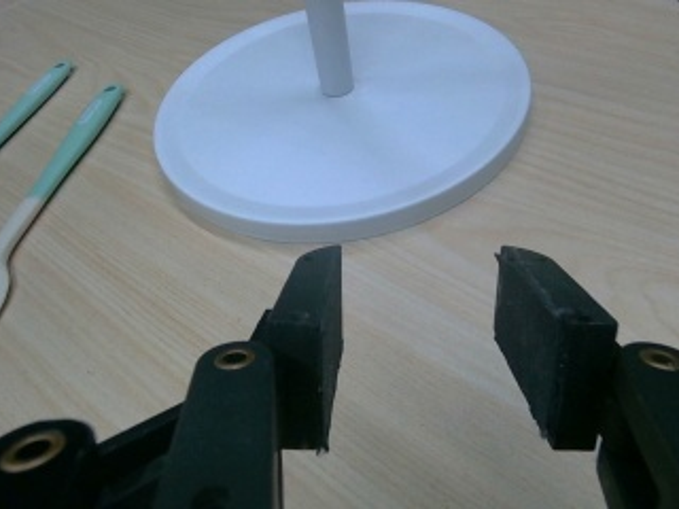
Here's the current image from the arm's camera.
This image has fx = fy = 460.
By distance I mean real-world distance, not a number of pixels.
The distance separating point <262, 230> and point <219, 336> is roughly 0.050 metres.
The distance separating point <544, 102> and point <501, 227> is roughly 0.094 metres.
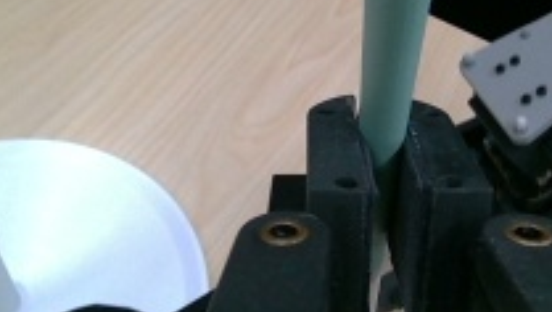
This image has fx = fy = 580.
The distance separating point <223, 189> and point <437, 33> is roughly 0.260 metres.
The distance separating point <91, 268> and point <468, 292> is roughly 0.277 metres.
